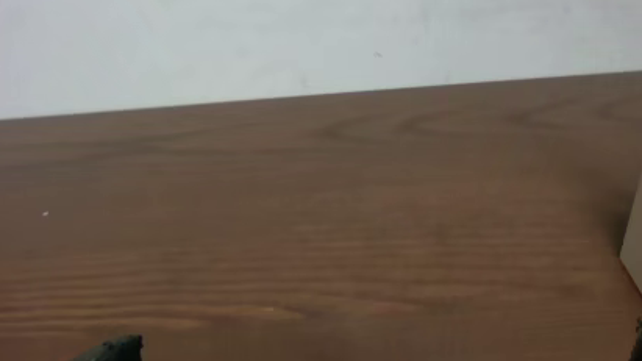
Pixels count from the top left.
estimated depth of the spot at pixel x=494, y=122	50.9 centimetres
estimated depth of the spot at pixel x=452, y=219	38.5 centimetres
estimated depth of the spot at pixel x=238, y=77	60.7 centimetres
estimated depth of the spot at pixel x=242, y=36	57.9 centimetres
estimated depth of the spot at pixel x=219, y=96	62.1 centimetres
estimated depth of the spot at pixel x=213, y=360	30.4 centimetres
